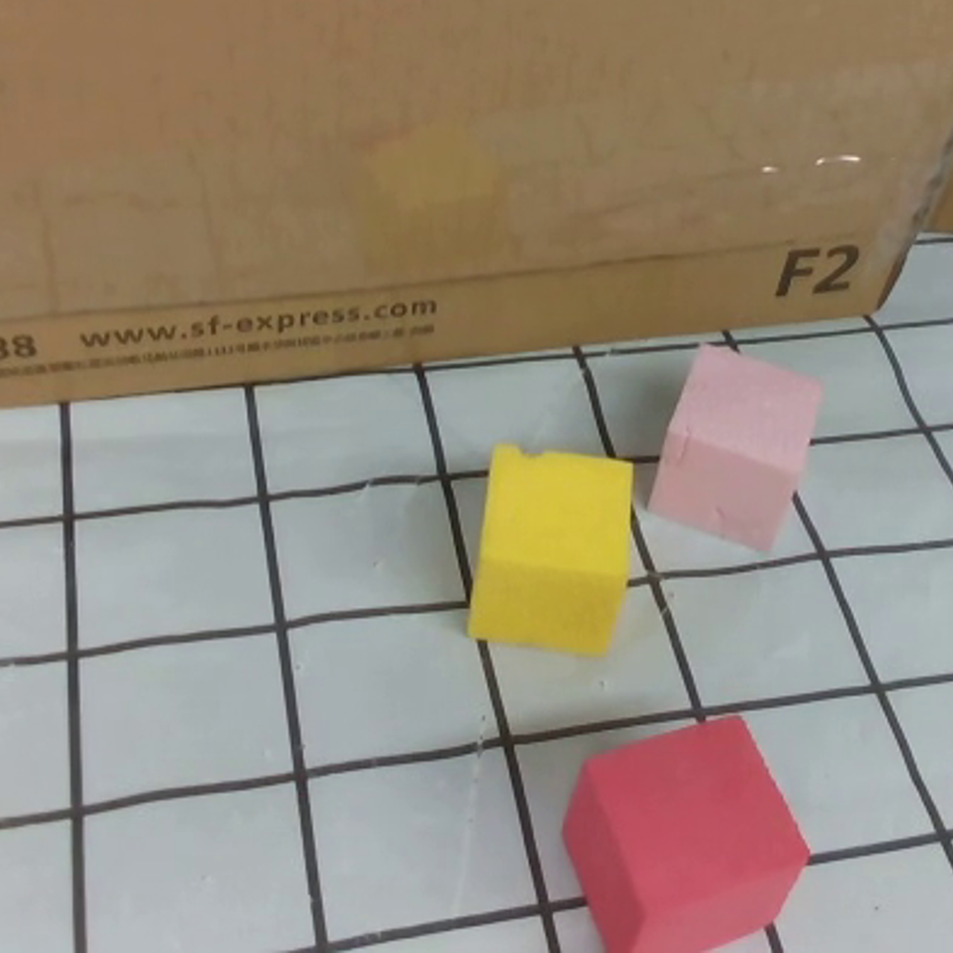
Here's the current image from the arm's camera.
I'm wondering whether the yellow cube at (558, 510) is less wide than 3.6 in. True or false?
True.
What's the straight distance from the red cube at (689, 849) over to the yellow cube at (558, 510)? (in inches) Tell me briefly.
I'd say 3.6 in.
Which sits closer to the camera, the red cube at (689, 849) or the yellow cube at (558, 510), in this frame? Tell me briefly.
Pretty sure it's the red cube.
